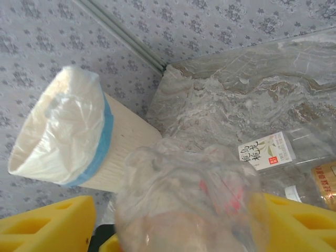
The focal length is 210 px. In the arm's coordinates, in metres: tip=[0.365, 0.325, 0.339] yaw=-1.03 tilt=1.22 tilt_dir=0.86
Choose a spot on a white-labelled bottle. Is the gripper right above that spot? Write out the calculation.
White-labelled bottle: at (265, 150)
Where the gripper would land: (171, 203)
Error right in the picture ≈ -0.010 m, ignoring height (the point only appears right of the landing spot because of the viewpoint)
Error up in the picture ≈ 0.148 m
Picture right, in the arm's axes = (cos(yaw), sin(yaw)) = (cos(-1.03), sin(-1.03)) = (0.515, -0.857)
Picture up, in the arm's axes = (-sin(yaw), cos(yaw)) = (0.857, 0.515)
Move = error right × picture right + error up × picture up = -0.010 × (0.515, -0.857) + 0.148 × (0.857, 0.515) = (0.122, 0.085) m
Goal = tip + move = (0.365, 0.325) + (0.122, 0.085) = (0.487, 0.410) m
Length of the move = √(0.122² + 0.085²) = 0.149 m
Lined up (within 0.02 m)? 0.149 ≥ 0.02, so no
